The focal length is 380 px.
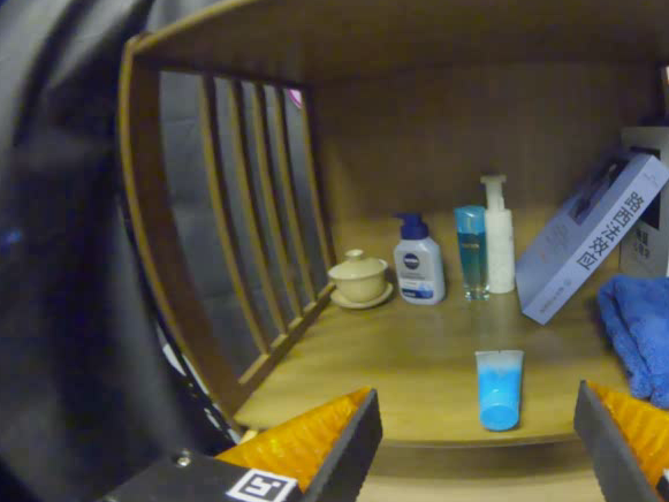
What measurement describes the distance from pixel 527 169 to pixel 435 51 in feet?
0.796

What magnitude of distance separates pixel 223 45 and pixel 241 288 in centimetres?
27.1

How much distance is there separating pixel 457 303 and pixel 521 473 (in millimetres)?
273

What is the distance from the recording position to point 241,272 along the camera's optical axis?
39.3cm

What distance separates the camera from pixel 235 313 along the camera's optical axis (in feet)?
2.325

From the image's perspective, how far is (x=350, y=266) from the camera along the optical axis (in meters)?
0.538

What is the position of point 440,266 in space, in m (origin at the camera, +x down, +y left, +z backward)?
(0.024, -0.142, -0.495)

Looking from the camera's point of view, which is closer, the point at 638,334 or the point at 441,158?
the point at 638,334

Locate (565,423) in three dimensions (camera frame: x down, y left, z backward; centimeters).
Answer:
(16.3, -16.9, -22.9)

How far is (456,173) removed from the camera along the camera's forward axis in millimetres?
524

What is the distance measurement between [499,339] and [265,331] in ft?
0.872

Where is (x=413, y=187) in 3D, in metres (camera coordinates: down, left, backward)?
(-0.111, -0.116, -0.554)

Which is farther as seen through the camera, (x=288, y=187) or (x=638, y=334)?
(x=288, y=187)

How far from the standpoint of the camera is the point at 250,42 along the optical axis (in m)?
0.296

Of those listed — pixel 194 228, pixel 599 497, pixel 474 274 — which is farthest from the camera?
pixel 194 228

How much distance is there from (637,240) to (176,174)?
2.487 feet

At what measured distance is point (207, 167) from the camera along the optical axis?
36.2 cm

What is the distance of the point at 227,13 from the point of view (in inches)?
8.68

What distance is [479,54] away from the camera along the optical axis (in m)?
0.403

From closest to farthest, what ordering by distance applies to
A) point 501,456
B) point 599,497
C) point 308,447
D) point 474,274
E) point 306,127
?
point 308,447, point 599,497, point 501,456, point 474,274, point 306,127

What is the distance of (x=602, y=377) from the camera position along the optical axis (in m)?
0.262

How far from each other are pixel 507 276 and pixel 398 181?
0.230m

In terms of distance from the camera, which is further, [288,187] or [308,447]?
[288,187]
